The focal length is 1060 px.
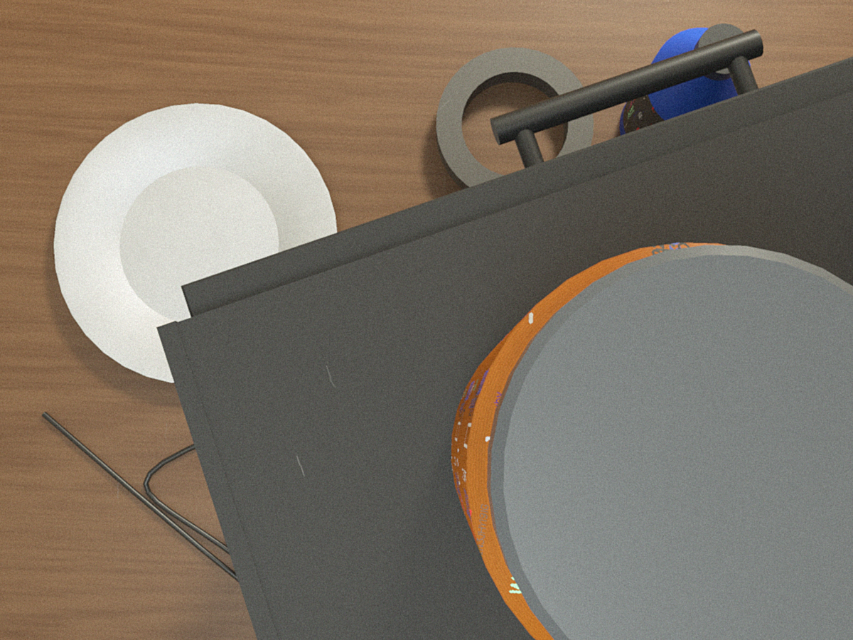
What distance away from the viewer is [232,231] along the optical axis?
0.766 m

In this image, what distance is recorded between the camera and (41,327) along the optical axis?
764 millimetres

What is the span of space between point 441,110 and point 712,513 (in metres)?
0.608

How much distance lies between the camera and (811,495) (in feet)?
0.573

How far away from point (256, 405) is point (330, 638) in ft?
0.238

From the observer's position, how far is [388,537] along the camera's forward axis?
1.039ft

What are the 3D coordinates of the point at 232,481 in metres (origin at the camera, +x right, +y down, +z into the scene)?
(-0.058, 0.048, 0.318)

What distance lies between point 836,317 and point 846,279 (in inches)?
6.25

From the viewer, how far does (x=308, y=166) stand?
2.493 feet

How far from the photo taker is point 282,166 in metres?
0.763

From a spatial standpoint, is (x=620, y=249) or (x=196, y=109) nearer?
(x=620, y=249)

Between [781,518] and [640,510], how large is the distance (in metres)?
0.023

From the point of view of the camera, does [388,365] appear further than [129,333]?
No

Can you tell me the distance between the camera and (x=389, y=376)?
0.321 meters

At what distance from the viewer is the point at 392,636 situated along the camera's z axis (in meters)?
0.314

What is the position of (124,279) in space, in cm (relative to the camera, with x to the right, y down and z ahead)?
(-21.7, -2.9, 76.2)

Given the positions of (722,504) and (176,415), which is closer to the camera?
(722,504)
